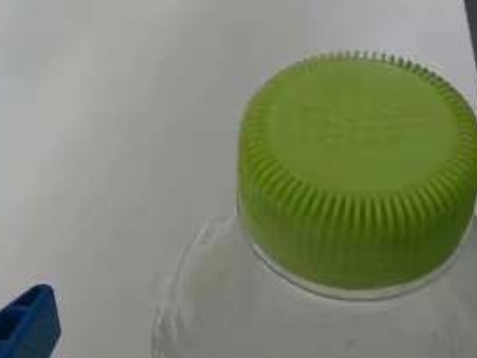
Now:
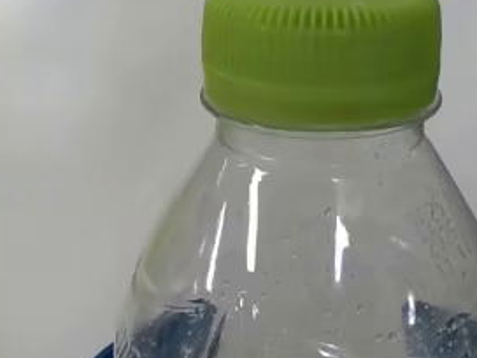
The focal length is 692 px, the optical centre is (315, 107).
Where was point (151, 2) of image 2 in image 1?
out of view
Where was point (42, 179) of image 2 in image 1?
out of view
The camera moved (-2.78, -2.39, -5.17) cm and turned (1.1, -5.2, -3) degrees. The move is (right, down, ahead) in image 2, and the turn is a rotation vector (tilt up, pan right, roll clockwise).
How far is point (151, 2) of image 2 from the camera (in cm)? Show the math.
In image 1: out of view, so can't triangulate
Depth ≈ 55.6 cm
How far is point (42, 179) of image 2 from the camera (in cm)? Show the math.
In image 1: out of view, so can't triangulate
Depth ≈ 42.0 cm
